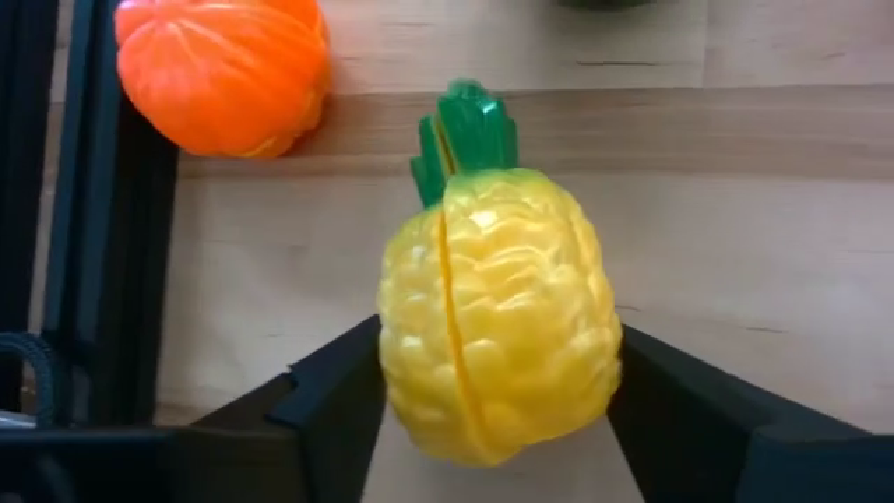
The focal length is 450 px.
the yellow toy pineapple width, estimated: 1.8 inches
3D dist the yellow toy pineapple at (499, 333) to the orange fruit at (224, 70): 3.3 inches
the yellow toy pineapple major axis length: 2.9 inches
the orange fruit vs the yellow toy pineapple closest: The yellow toy pineapple
